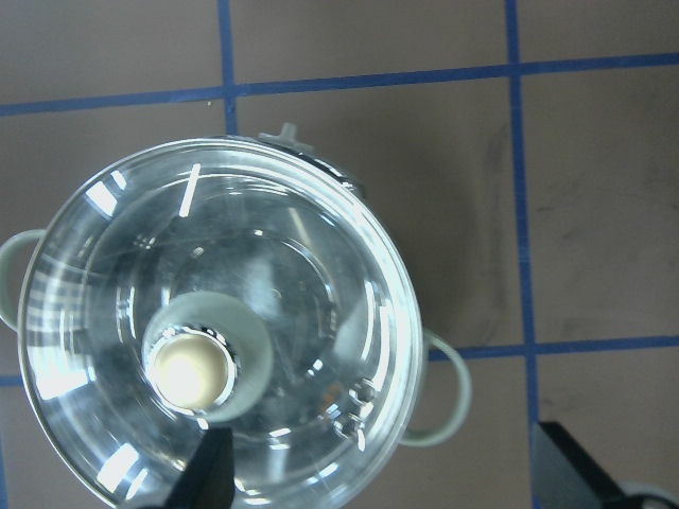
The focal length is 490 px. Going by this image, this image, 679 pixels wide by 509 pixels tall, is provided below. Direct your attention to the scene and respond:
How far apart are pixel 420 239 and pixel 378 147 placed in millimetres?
89

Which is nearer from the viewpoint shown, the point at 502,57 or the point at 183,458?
the point at 183,458

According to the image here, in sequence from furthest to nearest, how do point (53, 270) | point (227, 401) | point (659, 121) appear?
1. point (659, 121)
2. point (53, 270)
3. point (227, 401)

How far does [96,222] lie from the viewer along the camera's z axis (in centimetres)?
33.6

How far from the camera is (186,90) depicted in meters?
0.433

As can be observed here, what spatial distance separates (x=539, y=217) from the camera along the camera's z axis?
0.432 metres

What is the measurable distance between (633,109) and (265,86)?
1.052ft

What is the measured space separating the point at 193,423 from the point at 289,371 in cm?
7.8

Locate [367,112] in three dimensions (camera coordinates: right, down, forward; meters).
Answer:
(0.019, -0.121, 0.430)

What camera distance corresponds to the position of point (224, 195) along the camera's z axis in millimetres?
361

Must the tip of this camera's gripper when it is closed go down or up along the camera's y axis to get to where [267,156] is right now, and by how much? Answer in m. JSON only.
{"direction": "up", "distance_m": 0.119}

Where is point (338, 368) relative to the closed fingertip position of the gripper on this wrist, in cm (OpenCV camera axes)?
(-1.6, 2.6, 20.0)

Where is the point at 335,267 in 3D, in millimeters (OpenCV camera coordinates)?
(-7, 12, 359)

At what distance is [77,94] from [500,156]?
0.378m

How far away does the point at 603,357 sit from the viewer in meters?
0.438

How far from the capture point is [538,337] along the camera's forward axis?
439 mm

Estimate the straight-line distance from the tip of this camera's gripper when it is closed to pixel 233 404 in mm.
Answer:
160

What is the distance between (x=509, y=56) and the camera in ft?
1.387

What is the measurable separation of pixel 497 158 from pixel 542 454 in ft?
1.089

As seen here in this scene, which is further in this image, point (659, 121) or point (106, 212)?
point (659, 121)

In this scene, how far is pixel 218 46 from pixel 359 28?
0.125 metres

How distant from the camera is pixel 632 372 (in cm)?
43.8

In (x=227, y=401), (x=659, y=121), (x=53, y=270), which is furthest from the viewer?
(x=659, y=121)

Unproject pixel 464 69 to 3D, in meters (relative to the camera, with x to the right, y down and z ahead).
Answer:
(0.102, -0.157, 0.424)

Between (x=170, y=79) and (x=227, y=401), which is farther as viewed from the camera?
(x=170, y=79)

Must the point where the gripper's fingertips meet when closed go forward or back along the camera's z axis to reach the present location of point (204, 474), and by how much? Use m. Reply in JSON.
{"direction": "back", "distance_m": 0.042}

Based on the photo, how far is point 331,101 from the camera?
1.411 ft
